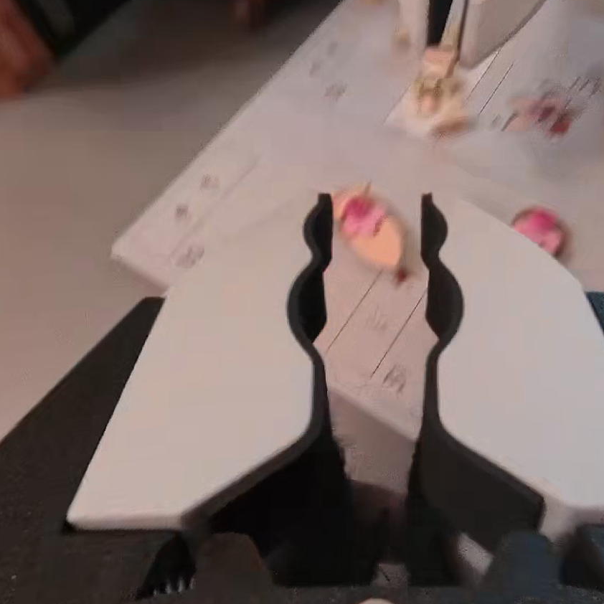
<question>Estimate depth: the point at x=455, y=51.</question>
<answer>15.4 centimetres.</answer>
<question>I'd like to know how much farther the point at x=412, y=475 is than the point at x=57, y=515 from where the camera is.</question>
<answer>9.8 centimetres.</answer>
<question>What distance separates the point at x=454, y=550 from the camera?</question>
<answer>15.9 centimetres.</answer>
